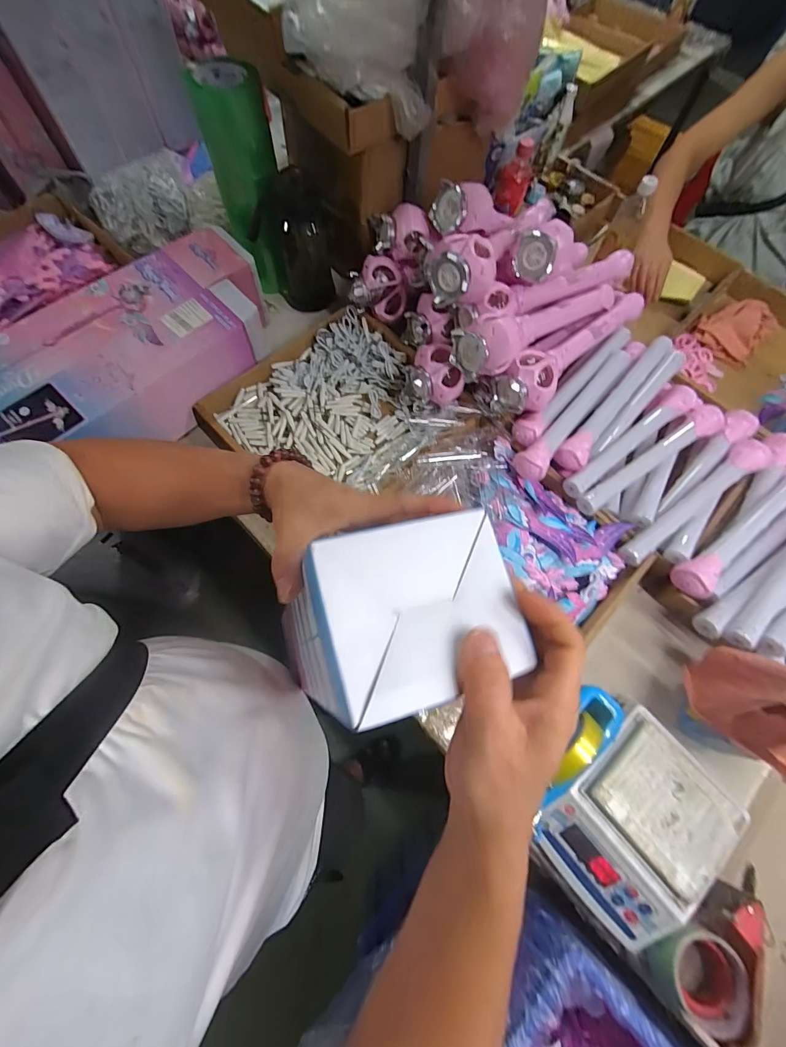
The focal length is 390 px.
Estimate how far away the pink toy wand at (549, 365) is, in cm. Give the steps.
Edges: (503, 412), (627, 293)
Physical size ≈ 30.1 cm
Apparent size = sqrt((627 - 503)^2 + (412 - 293)^2) = 172 px
Depth = focal length * physical size / apparent size = 390 * 30.1 / 172 = 68.2 cm
